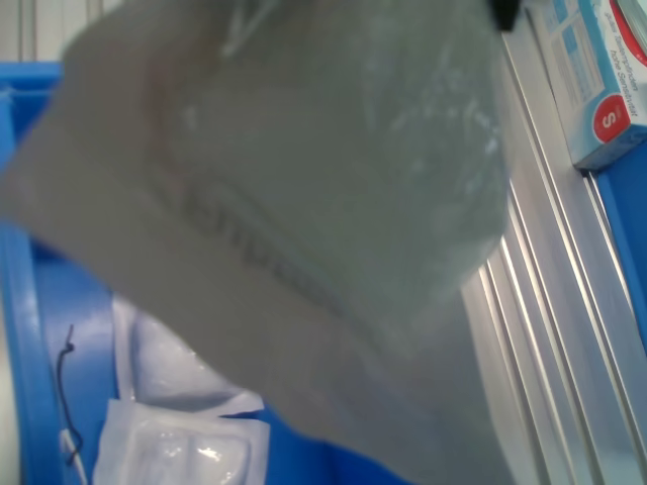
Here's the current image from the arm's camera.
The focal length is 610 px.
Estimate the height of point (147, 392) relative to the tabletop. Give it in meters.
0.021 meters

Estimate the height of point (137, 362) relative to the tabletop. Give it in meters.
0.025 meters

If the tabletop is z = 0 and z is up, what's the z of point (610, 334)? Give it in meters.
0.000 meters

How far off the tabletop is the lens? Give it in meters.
0.338 meters

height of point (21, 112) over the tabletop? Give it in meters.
0.112 meters

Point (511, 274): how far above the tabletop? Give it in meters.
0.000 meters

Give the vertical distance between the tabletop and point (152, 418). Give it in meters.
0.018 meters

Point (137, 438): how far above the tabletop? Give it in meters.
0.018 meters

